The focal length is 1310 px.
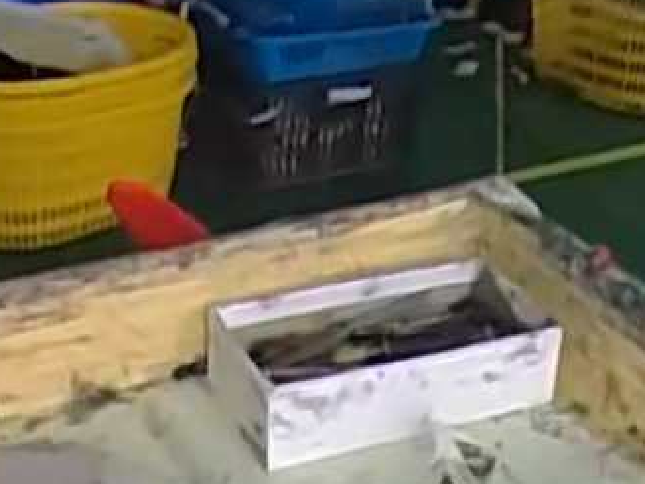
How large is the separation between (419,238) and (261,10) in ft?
6.431

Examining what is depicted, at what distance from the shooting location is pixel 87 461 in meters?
0.691

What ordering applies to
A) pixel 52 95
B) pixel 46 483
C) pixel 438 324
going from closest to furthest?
pixel 46 483 → pixel 438 324 → pixel 52 95

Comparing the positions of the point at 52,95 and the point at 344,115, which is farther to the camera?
the point at 344,115

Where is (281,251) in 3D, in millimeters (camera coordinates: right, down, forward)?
(-25, 6, 792)

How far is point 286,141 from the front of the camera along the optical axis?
284.4 centimetres

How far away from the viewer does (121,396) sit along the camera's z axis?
771mm

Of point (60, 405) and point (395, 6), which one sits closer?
point (60, 405)

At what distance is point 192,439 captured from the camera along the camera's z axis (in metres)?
0.732

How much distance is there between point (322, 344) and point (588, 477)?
0.171 m

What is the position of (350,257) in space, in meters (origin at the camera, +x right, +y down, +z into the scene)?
(0.017, 0.010, 0.817)

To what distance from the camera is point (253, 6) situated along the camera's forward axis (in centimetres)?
281.3

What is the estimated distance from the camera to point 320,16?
274.7 centimetres

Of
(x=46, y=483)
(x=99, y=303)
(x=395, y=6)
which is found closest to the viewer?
(x=46, y=483)

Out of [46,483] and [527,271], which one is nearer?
[46,483]

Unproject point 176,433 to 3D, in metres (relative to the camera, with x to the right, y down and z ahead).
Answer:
(-0.081, 0.106, 0.737)

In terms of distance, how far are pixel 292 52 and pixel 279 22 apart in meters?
0.124

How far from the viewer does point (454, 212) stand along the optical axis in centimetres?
85.3

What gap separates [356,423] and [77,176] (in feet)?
6.043

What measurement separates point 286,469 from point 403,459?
6.5 centimetres

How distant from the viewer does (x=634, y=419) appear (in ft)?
2.478

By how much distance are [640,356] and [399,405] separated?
5.48 inches

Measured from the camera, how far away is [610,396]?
2.519 ft
